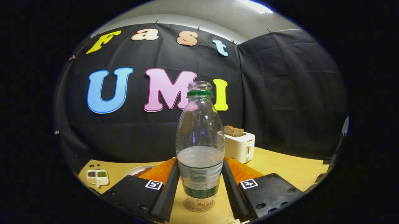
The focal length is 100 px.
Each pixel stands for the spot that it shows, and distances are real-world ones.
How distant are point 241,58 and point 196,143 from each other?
1370 mm

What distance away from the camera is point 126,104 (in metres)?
0.429

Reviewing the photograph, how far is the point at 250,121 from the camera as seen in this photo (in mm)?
1017

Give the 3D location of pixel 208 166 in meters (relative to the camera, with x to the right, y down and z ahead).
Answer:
(0.006, 0.062, 0.098)

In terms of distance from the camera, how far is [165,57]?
54.8cm

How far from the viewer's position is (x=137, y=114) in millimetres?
463

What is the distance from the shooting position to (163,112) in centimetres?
54.6

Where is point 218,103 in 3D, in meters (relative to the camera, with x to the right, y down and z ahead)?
(0.127, -0.116, 0.794)

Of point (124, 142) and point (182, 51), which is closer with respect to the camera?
point (124, 142)

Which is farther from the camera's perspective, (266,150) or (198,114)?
(266,150)

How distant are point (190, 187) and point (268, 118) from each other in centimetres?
101.4

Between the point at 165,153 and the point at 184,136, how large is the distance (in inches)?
20.83

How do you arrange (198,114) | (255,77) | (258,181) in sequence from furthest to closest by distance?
(255,77)
(198,114)
(258,181)

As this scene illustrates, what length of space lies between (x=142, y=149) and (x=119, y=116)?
0.798 feet

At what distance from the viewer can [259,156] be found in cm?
48.4

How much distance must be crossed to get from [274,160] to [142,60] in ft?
3.359

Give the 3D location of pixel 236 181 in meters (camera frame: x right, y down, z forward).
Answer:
(0.032, 0.070, 0.073)

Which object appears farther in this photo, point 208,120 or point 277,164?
point 277,164

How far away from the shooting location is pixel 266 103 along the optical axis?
866mm

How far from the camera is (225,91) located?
84.3cm

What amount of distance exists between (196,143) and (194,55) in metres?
0.819

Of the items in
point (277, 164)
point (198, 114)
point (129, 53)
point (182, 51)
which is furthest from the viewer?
point (182, 51)

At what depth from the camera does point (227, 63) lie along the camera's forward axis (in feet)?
2.906
